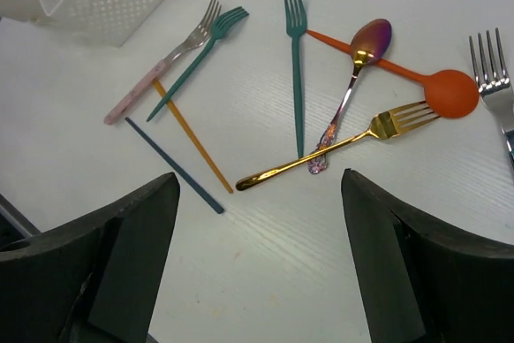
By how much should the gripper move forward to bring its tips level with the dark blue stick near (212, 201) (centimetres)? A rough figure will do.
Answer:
11cm.
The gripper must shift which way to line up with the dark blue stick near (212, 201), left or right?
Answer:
Left.
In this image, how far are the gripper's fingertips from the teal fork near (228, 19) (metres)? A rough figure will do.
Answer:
0.29m.
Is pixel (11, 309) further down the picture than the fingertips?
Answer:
Yes.
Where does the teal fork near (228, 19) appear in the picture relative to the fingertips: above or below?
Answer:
Above.
